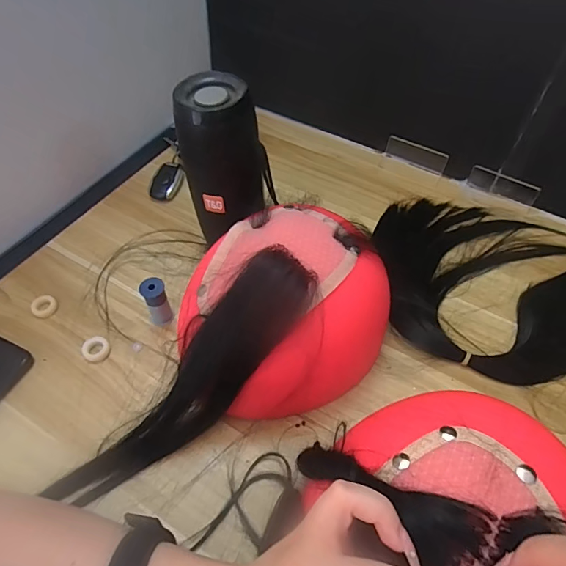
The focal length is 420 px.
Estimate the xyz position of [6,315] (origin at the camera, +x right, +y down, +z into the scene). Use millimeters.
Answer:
(-272, 32, 408)

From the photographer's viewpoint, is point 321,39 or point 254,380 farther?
point 321,39

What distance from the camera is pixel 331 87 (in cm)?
60.5

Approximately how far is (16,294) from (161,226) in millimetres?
163

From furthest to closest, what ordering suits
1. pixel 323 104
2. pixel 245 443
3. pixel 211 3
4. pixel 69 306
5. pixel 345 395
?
pixel 323 104, pixel 211 3, pixel 69 306, pixel 345 395, pixel 245 443

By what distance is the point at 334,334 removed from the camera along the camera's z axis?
0.984ft

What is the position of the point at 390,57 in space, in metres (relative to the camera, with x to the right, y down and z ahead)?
(0.153, -0.320, 0.590)

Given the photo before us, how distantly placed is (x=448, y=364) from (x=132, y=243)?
13.89 inches

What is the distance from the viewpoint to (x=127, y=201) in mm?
506

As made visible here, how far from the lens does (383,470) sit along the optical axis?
230 mm

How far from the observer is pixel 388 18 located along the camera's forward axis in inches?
22.22

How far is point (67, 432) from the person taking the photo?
34.5 cm

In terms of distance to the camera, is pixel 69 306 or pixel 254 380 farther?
pixel 69 306

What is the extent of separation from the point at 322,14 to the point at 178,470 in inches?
22.13

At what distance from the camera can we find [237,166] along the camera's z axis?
0.35 metres

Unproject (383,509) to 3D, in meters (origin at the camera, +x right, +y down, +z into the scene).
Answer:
(0.045, 0.103, 0.188)

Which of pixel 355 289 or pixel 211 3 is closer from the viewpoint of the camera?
pixel 355 289

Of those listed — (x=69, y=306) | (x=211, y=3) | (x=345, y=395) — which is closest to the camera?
(x=345, y=395)

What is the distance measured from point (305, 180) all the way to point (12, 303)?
14.01 inches

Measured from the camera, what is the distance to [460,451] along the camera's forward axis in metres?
0.23

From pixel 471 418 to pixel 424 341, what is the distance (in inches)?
4.92

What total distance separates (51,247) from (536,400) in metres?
0.51

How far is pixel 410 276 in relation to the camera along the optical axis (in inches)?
17.62
